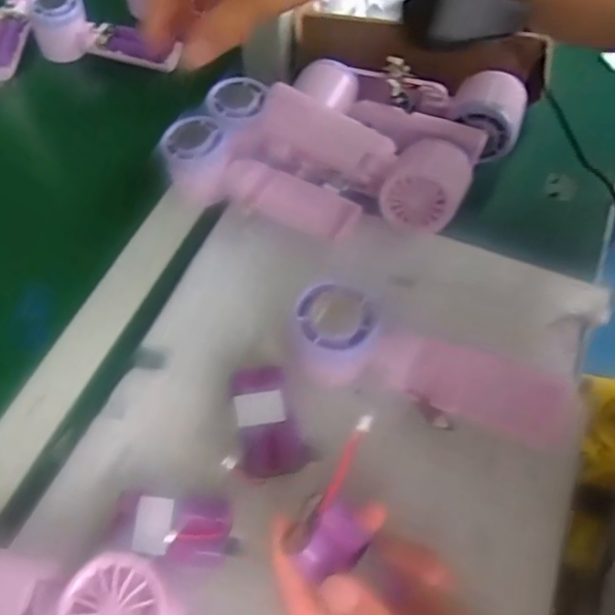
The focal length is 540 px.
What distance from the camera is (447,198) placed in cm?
40.8

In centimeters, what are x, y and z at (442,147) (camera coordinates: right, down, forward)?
(9.5, -11.9, 42.3)

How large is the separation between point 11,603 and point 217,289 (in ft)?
0.741

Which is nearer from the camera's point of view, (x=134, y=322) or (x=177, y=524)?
(x=177, y=524)

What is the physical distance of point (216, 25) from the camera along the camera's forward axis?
27.1 centimetres

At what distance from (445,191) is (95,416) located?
0.291 meters

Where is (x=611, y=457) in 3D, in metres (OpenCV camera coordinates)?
(0.223, 0.112, 0.461)

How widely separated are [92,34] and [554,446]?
55.4 centimetres

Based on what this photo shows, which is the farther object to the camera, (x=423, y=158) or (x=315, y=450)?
(x=423, y=158)

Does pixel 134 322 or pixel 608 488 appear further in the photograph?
pixel 608 488

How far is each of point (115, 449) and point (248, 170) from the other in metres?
0.232

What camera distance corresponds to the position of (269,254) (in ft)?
1.332

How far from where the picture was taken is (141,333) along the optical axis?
380 mm

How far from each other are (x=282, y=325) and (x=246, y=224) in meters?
0.087

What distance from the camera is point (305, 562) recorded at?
0.801ft

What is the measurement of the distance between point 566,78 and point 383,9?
18.0cm

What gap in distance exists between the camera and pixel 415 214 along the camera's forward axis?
42.1cm

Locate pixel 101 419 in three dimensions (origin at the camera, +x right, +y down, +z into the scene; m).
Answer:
(-0.141, 0.075, 0.349)

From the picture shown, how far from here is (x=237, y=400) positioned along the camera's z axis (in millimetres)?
340

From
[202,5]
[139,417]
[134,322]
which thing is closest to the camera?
[202,5]

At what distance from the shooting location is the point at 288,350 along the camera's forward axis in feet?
1.214

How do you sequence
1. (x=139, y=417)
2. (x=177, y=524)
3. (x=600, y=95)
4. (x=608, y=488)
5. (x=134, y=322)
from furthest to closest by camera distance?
1. (x=600, y=95)
2. (x=608, y=488)
3. (x=134, y=322)
4. (x=139, y=417)
5. (x=177, y=524)

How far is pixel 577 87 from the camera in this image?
1.677ft
